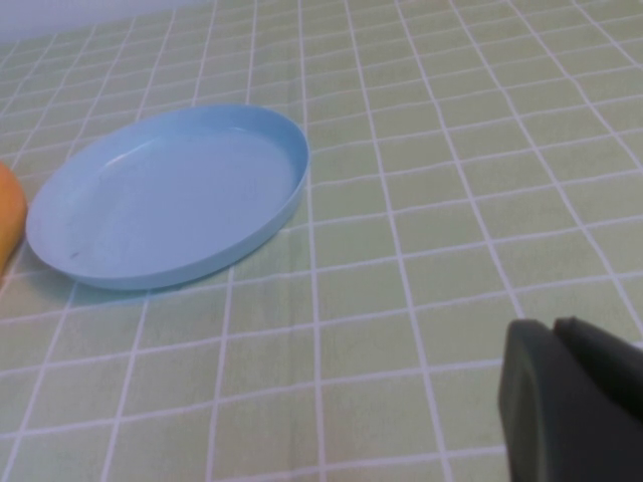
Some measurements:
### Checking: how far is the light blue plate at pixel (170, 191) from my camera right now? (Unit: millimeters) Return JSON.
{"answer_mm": 407}

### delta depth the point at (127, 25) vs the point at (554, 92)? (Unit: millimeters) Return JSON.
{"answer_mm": 226}

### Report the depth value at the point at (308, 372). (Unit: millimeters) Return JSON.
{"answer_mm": 282}

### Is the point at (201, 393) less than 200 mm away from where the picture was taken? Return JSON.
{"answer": false}

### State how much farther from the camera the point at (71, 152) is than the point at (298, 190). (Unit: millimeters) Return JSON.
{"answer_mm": 108}

